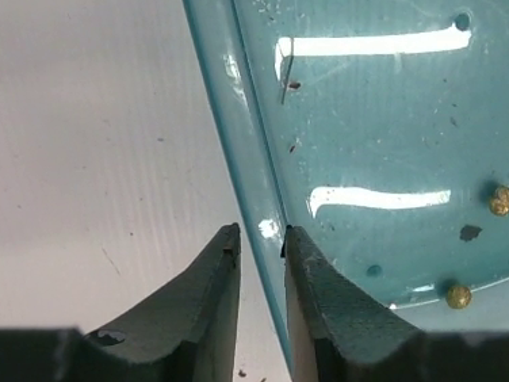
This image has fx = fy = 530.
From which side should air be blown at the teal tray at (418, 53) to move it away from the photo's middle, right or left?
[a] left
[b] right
[a] left

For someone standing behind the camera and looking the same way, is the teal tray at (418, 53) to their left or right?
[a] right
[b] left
[a] right

